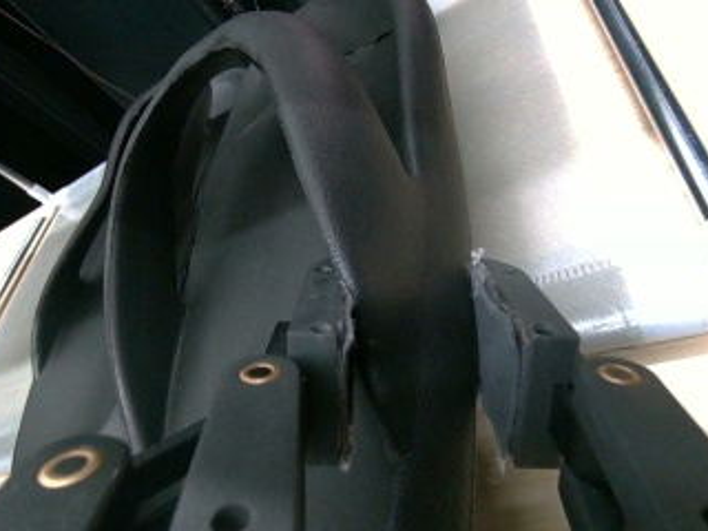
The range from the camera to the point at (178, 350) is 0.190 meters.
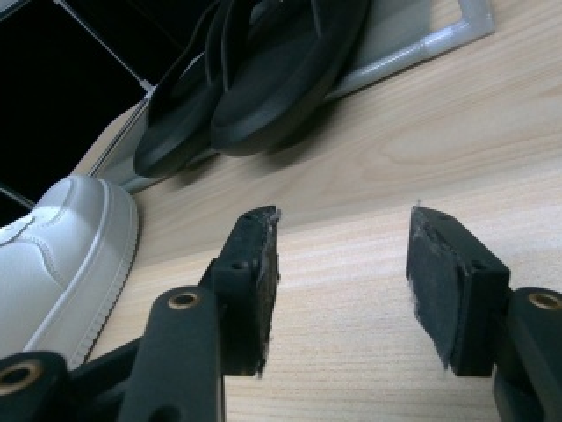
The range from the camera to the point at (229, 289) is 0.075 meters.
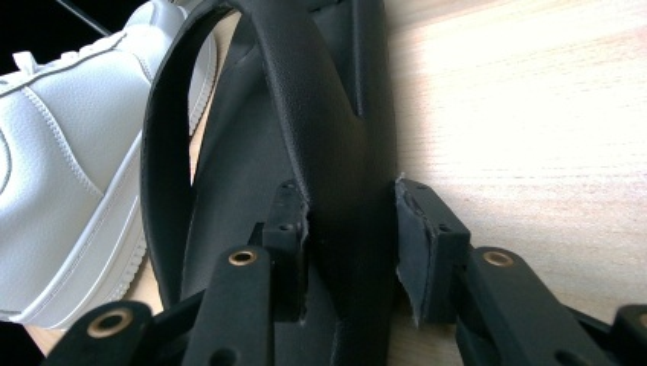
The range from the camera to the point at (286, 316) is 0.074 meters.
